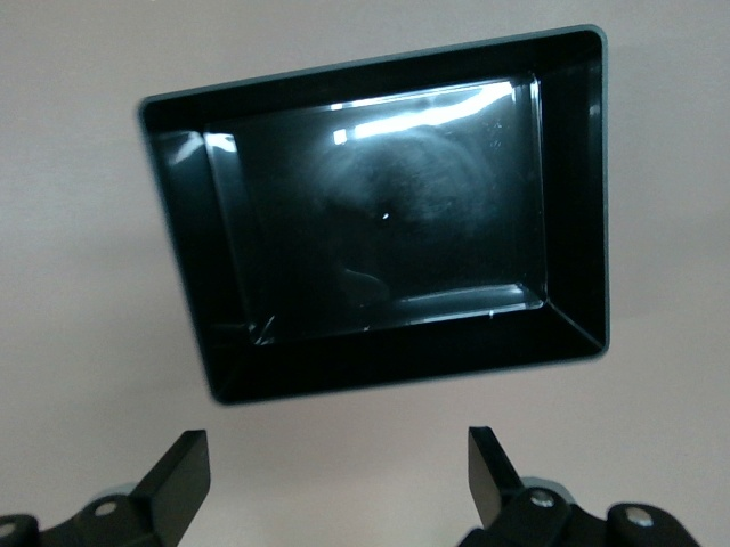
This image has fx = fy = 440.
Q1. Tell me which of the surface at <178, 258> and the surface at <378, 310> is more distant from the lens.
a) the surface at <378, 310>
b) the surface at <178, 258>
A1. a

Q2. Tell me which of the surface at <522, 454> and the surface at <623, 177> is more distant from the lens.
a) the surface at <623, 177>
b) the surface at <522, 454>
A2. b

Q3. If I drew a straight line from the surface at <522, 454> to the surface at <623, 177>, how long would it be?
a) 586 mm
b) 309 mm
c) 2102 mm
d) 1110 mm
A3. b

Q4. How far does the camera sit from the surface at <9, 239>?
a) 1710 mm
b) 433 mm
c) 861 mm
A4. b

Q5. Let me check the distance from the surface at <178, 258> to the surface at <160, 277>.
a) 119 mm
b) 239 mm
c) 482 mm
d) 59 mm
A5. a

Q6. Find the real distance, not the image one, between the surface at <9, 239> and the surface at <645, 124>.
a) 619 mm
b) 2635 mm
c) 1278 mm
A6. a

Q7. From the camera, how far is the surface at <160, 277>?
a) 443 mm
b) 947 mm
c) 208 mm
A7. a

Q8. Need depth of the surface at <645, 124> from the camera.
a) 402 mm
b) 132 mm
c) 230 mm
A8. a

